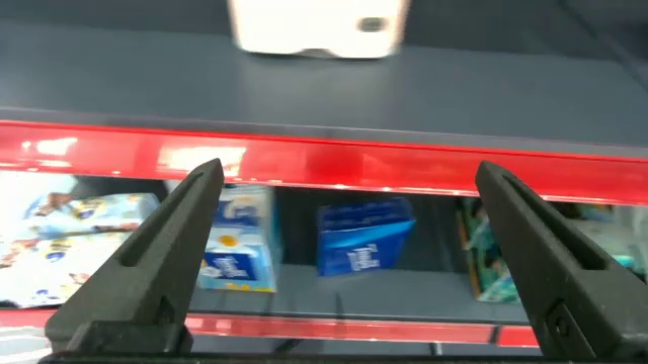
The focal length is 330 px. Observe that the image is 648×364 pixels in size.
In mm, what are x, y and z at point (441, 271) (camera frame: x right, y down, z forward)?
(232, 174, 649)

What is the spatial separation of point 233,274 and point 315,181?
14.41 inches

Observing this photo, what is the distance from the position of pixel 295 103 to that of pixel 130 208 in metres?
0.472

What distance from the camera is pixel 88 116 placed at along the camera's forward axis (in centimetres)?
26.1

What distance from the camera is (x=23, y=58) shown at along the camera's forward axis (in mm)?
314

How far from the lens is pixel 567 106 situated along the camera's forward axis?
289 millimetres

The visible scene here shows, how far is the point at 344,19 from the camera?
294 millimetres

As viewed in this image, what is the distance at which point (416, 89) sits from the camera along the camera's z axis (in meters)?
0.297

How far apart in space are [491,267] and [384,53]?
0.433 meters

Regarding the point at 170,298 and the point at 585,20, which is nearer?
the point at 170,298

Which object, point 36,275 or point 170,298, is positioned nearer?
point 170,298

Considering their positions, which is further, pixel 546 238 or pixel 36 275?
pixel 36 275

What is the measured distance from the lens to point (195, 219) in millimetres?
99

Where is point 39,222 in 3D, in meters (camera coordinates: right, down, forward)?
(-0.506, 0.072, 0.591)

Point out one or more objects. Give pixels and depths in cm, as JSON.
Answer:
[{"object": "shelf", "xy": [456, 91], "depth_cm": 29.7}, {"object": "pale pack", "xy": [319, 25], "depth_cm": 29.8}]

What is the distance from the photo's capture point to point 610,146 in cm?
25.6

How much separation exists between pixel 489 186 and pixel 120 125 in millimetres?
267

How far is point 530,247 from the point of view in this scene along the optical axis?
0.303ft
